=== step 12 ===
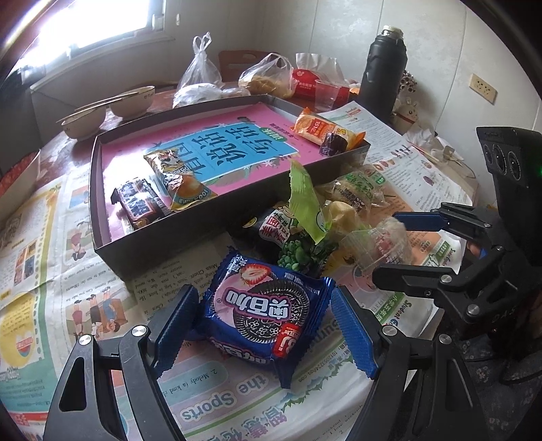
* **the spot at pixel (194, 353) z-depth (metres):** 0.103
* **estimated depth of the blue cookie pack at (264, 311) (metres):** 0.104
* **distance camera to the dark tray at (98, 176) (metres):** 0.163
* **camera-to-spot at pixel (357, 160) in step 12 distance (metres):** 0.232
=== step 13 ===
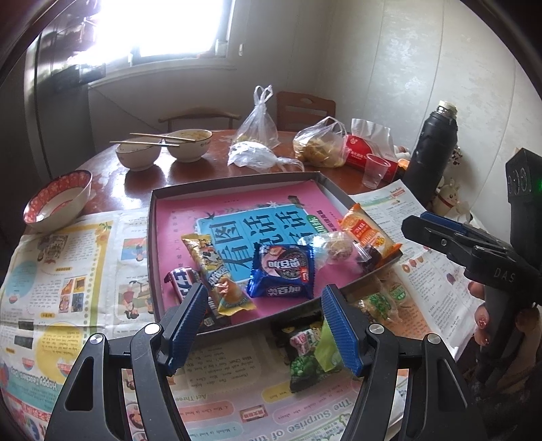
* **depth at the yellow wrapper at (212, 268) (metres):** 0.203
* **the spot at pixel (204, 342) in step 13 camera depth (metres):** 0.158
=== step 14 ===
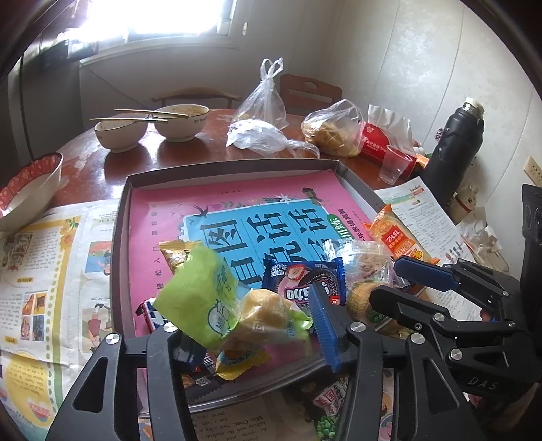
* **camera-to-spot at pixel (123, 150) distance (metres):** 0.300
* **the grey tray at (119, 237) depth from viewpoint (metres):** 0.146
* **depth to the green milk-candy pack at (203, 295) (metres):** 0.091
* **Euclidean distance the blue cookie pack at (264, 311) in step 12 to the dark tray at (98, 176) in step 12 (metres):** 0.212
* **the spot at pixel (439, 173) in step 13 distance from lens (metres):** 0.380
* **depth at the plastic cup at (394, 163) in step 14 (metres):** 0.374
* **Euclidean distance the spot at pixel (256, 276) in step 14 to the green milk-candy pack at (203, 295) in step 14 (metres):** 0.088
